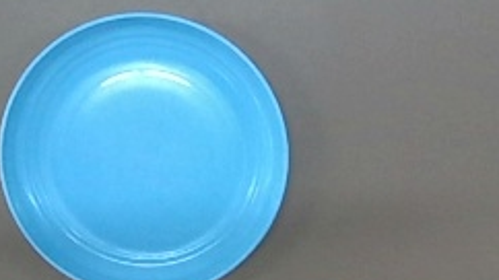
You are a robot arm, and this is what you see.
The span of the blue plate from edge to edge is 19.9 cm.
